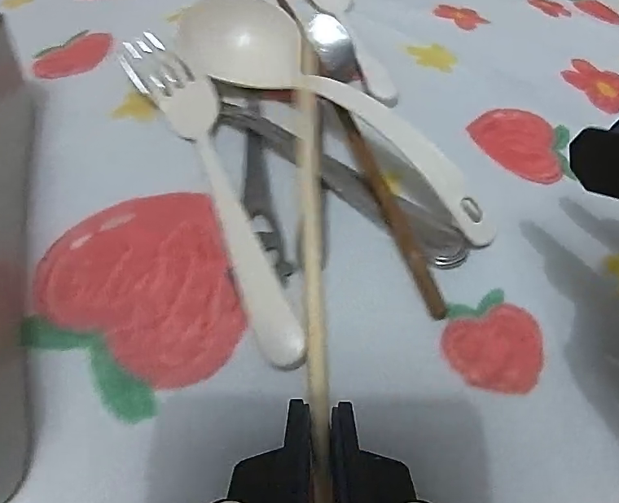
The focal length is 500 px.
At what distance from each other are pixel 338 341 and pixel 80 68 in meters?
0.20

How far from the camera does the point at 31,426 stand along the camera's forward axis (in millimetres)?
125

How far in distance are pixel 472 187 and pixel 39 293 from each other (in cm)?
16.4

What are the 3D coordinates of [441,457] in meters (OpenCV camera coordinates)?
(0.036, 0.056, 0.125)

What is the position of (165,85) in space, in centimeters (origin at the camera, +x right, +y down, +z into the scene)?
(-6.4, -7.4, 20.9)

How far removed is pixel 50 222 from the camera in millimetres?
172

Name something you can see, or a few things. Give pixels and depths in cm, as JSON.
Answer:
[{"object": "metal spoon", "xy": [331, 41], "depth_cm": 21.4}, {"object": "white fork", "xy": [226, 198], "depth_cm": 17.6}, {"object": "white ladle", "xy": [241, 45], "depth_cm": 21.6}, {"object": "tablecloth", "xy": [608, 309], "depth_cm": 15.5}, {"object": "pale chopstick", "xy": [314, 260], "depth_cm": 15.6}, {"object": "dark chopstick", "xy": [388, 203], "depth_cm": 17.4}]

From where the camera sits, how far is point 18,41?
0.27m

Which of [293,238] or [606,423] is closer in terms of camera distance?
[606,423]

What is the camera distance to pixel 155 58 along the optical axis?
22.2cm

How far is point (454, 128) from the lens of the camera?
0.687 feet

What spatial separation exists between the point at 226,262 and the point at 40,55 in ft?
0.66

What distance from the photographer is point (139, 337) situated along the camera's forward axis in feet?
0.47

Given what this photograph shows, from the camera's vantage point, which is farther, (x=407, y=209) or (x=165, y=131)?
(x=165, y=131)

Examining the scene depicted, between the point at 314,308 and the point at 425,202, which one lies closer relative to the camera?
the point at 314,308

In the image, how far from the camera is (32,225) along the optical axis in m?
0.17

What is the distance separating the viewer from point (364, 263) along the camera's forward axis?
163mm

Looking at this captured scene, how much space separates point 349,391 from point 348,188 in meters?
0.08
